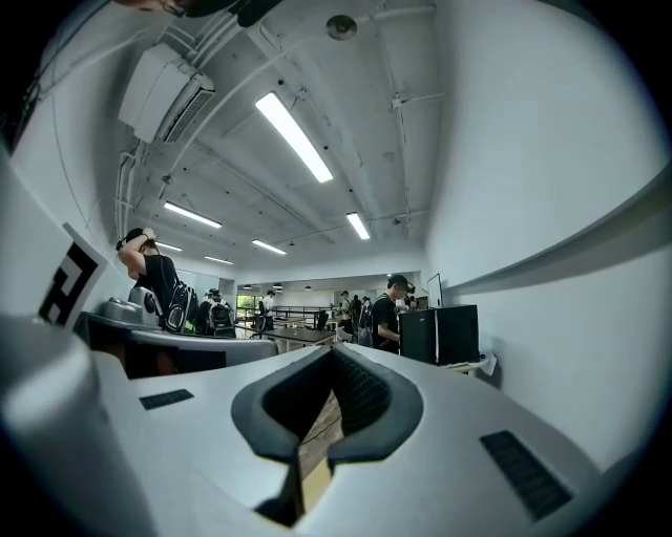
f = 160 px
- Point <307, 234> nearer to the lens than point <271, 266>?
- yes
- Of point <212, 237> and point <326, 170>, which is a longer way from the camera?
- point <212, 237>
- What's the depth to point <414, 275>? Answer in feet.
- 15.3 ft
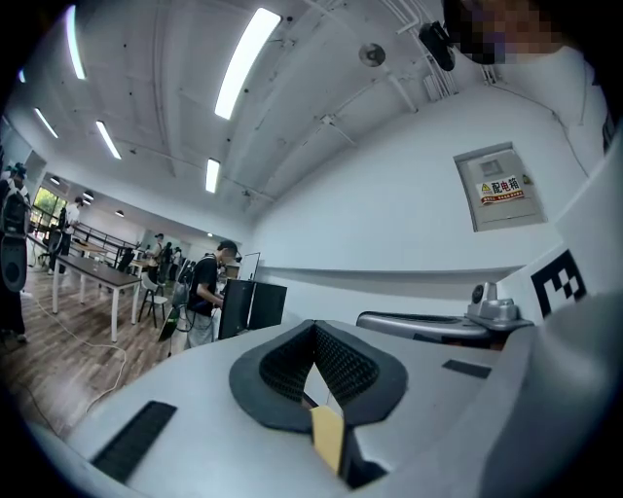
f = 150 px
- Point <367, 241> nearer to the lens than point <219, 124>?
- yes
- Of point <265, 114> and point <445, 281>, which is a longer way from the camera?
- point <265, 114>
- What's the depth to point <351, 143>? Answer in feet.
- 5.0 ft
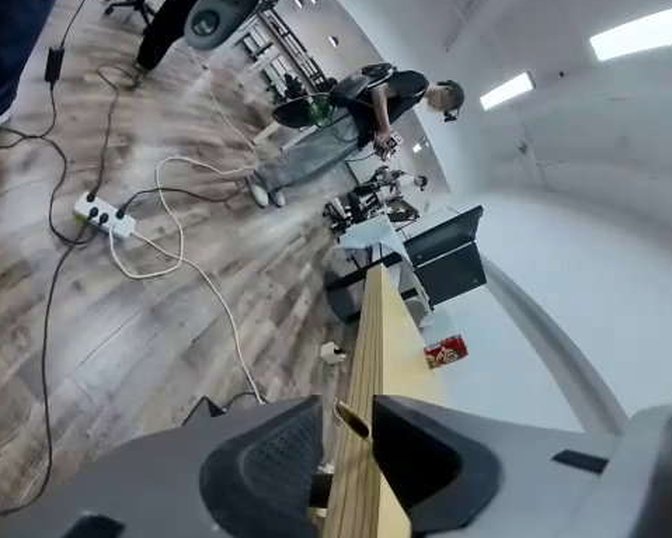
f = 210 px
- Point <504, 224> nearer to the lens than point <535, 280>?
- no
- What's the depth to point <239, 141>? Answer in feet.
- 5.3 ft
